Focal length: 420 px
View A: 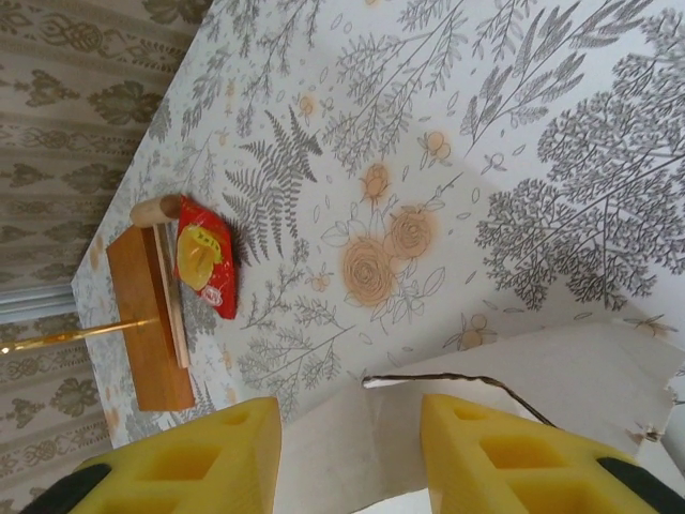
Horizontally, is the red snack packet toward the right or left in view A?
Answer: Left.
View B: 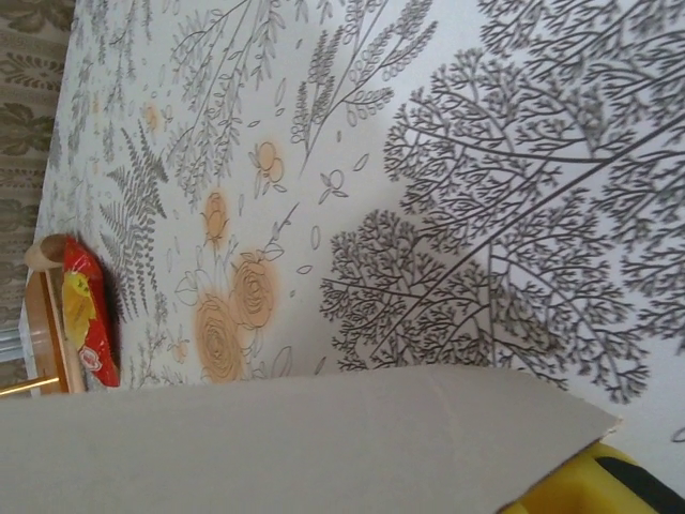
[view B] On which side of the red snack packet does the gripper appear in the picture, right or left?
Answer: Right.
